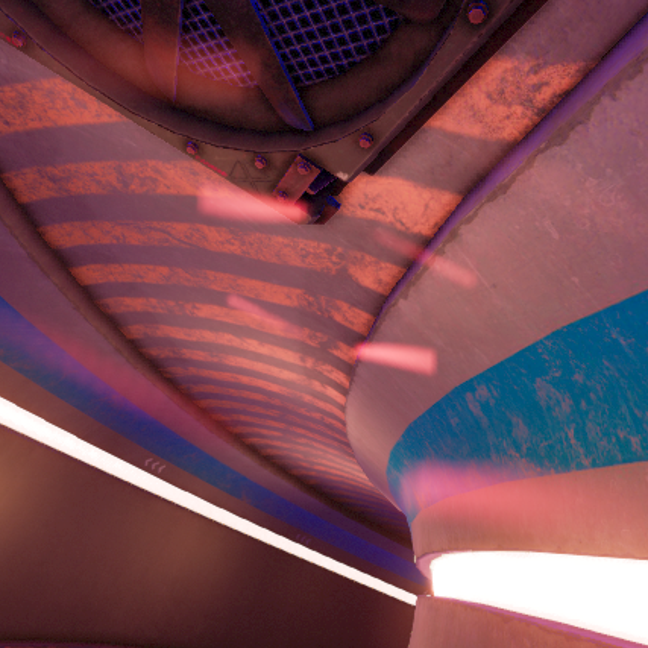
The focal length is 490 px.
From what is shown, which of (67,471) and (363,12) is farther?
(67,471)

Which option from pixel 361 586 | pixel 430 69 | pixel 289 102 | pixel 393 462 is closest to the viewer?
pixel 430 69

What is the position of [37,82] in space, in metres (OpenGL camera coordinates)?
(-4.39, 3.72, -7.28)

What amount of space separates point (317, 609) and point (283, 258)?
33373 millimetres

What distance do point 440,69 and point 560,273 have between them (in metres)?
2.43

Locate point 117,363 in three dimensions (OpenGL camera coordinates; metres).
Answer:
(-7.14, -1.29, -17.10)

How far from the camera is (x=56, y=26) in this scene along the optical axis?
207 inches

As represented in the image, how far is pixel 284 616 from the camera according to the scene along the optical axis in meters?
33.4

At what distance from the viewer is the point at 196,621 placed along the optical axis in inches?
1118

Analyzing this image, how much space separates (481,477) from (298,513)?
27228 millimetres

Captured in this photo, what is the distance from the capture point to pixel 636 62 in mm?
3338

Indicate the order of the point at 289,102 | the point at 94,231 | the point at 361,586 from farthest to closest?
the point at 361,586
the point at 94,231
the point at 289,102

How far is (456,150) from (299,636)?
36772 mm

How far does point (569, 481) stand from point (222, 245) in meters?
7.29

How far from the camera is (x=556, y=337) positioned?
5467 mm

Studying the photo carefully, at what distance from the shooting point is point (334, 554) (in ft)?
119

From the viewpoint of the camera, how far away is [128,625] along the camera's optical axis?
2475 centimetres

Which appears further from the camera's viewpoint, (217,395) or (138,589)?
(138,589)

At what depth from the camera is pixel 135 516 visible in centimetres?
2424

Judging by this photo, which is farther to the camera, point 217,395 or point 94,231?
point 217,395

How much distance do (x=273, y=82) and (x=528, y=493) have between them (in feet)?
19.9

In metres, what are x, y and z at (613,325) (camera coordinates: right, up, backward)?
(2.90, 0.00, -4.81)

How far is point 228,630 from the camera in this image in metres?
30.2
